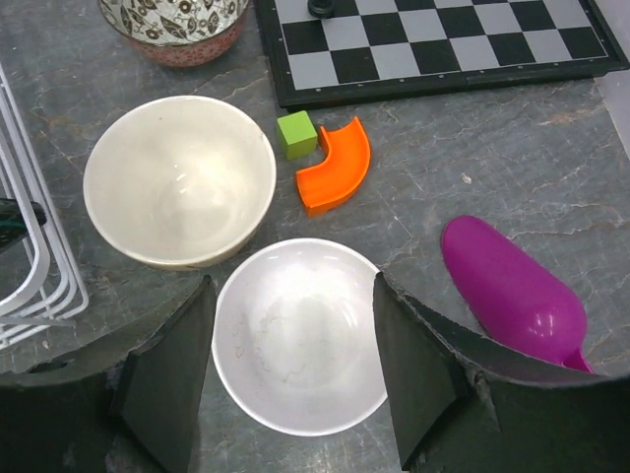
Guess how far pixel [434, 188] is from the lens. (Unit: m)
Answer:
0.343 m.
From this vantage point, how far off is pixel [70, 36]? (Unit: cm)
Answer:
Maybe 36.5 cm.
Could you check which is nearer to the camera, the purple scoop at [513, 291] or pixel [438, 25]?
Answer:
Should be the purple scoop at [513, 291].
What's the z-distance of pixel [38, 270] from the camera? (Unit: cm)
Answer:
Close to 17.8 cm.
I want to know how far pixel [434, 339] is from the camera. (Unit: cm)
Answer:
9.0 cm.
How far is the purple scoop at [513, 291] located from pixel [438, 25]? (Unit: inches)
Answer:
Approximately 9.6 in.
